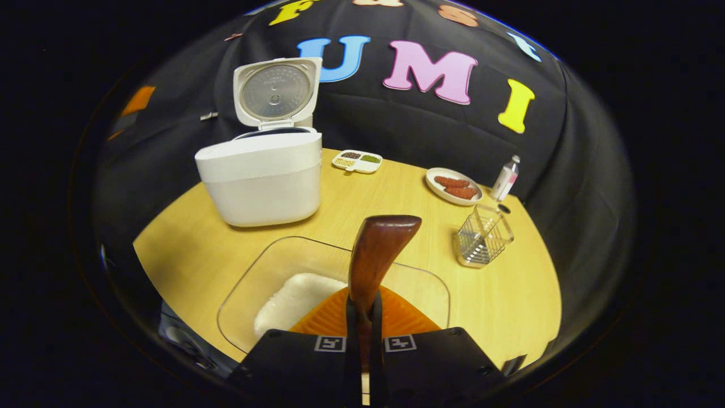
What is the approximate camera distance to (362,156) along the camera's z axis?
2.165 ft

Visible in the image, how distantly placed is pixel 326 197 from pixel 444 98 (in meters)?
0.64

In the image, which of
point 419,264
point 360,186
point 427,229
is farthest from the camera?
point 360,186

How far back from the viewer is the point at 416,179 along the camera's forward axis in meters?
0.57

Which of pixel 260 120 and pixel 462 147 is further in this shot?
pixel 462 147

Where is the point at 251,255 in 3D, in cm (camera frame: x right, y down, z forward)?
(-20.2, 9.5, 27.1)

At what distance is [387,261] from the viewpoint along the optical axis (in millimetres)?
95

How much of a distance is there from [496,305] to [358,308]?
297 mm

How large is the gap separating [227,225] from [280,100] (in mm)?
380

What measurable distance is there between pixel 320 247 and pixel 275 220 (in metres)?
0.10

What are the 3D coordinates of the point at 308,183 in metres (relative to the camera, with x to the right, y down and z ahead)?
(-0.094, -0.048, 0.295)

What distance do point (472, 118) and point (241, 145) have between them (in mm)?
798

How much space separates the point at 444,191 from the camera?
52.0 cm

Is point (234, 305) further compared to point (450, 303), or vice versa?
point (450, 303)

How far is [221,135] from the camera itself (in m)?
0.65

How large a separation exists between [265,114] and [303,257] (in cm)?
43.6

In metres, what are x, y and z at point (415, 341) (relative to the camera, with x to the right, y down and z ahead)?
(0.024, 0.071, 0.062)

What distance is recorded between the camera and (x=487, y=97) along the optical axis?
1.574 feet

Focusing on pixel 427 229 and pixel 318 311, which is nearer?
pixel 318 311

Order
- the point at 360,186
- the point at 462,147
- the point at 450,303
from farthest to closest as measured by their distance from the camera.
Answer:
the point at 462,147 > the point at 360,186 > the point at 450,303

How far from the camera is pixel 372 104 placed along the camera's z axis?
2.088 feet

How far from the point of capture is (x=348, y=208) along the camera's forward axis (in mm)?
412

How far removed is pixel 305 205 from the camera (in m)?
0.32
